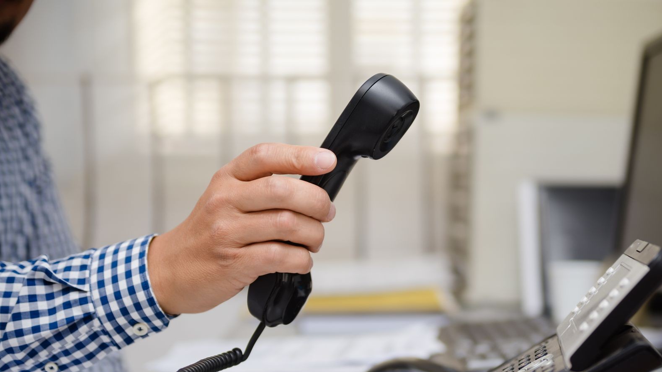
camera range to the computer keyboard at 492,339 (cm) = 101
